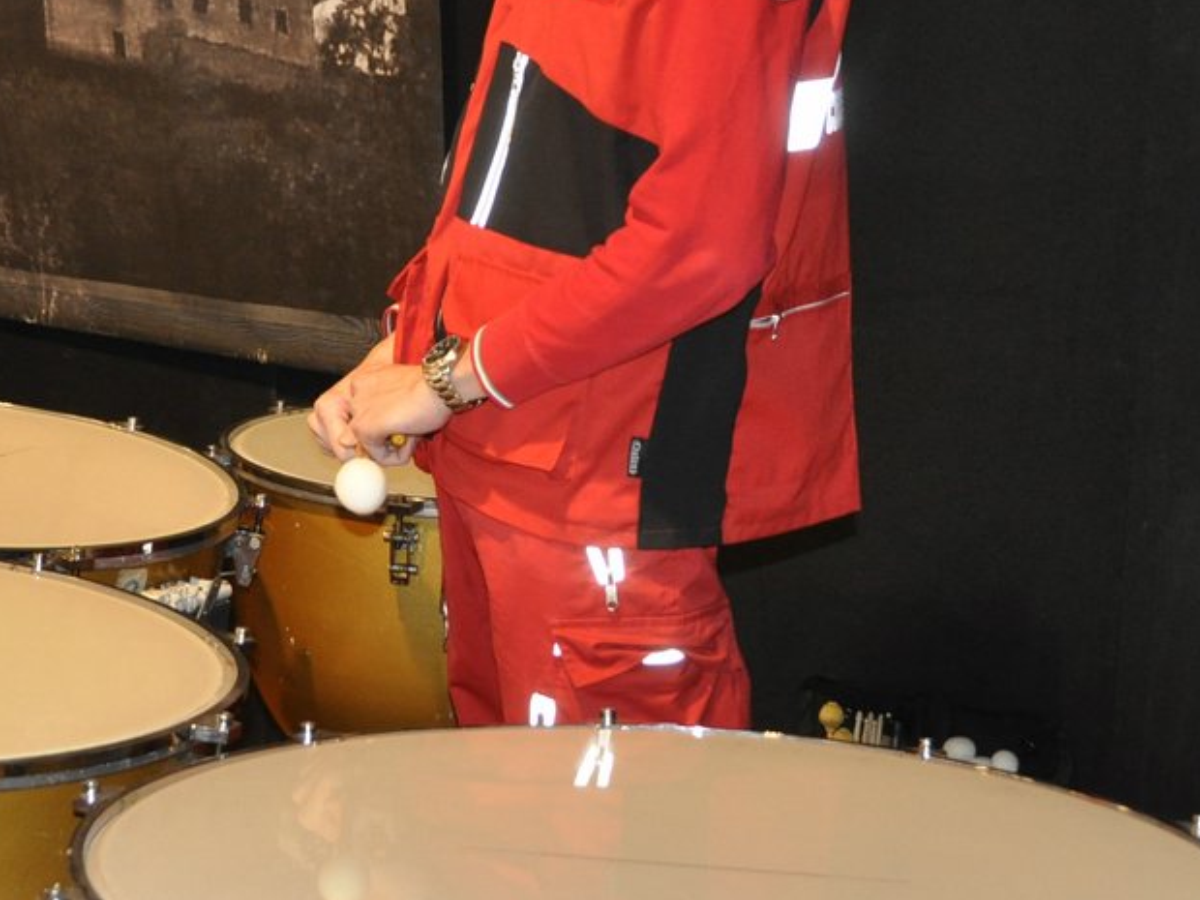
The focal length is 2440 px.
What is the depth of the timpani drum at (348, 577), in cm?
282.8
